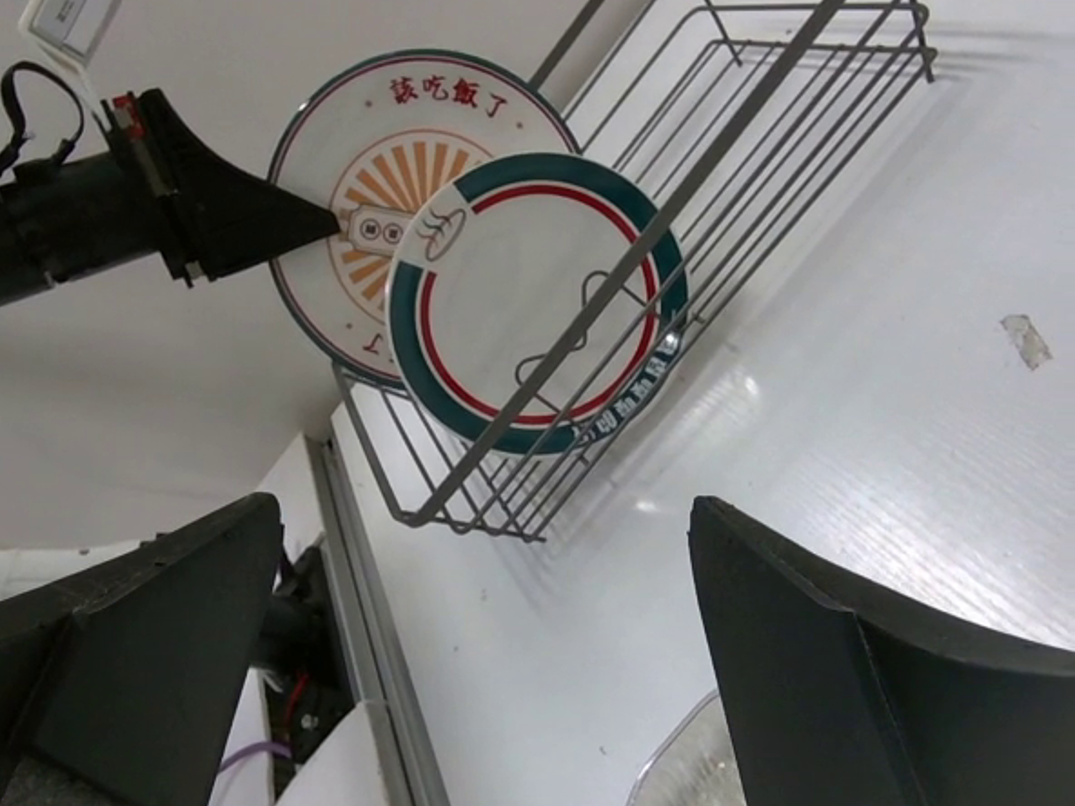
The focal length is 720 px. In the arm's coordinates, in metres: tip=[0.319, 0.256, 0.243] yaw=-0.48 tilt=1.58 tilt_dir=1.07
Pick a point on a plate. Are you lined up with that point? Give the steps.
Plate: at (411, 118)
Where the gripper would land if lowered straight down: (899, 749)
Error right in the image ≈ -0.077 m
Error up in the image ≈ 0.297 m
Image right, in the arm's axes = (cos(yaw), sin(yaw)) = (cos(-0.48), sin(-0.48)) = (0.887, -0.462)
Image up, in the arm's axes = (-sin(yaw), cos(yaw)) = (0.462, 0.887)
Move = error right · image right + error up · image up = -0.077 · (0.887, -0.462) + 0.297 · (0.462, 0.887) = (0.069, 0.299) m
Target = tip + move = (0.319, 0.256) + (0.069, 0.299) = (0.388, 0.555) m
Length of the move = √(0.069² + 0.299²) = 0.307 m
Lined up (within 0.02 m)? 0.307 ≥ 0.02, so no
